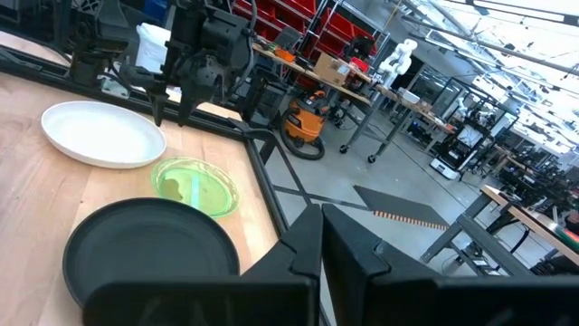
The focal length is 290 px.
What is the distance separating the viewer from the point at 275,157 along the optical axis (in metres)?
2.942

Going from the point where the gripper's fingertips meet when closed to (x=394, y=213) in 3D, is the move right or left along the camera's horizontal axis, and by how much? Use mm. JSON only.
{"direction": "right", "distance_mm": 1112}

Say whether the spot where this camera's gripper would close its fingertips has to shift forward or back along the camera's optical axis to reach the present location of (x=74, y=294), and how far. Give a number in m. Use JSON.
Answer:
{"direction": "forward", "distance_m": 0.164}

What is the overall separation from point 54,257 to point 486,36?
6761 mm

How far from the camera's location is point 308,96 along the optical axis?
11.429ft

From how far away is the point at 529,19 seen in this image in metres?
4.941

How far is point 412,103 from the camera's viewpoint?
151.51 inches

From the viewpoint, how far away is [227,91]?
1.668ft

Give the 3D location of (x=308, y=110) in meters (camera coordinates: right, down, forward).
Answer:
(0.197, -0.624, 3.340)

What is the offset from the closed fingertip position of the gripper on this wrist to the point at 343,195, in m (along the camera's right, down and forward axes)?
(0.515, 0.276, 2.821)

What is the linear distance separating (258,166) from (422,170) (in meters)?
5.088

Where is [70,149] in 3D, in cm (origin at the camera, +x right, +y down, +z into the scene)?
(-32.6, -2.3, 42.8)

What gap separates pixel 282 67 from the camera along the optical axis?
3.446m

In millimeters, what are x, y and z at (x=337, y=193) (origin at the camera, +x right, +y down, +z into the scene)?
(469, 275, 2913)

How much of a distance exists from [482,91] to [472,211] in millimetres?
4244

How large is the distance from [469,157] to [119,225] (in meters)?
5.919

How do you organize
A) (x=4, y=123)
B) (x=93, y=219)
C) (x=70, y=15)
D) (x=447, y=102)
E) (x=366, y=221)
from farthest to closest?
1. (x=447, y=102)
2. (x=366, y=221)
3. (x=70, y=15)
4. (x=4, y=123)
5. (x=93, y=219)

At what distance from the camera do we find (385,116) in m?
5.664

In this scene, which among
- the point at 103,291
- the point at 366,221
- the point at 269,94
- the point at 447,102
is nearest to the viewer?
the point at 103,291

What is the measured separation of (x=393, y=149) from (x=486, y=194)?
136.47 inches

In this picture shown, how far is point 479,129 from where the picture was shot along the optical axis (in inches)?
205.26

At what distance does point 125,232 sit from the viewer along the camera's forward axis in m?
0.362

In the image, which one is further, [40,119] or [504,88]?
[504,88]

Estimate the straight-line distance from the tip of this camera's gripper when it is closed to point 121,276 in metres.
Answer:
0.310

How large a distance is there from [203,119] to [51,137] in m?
0.334

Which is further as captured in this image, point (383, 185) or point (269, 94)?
point (383, 185)
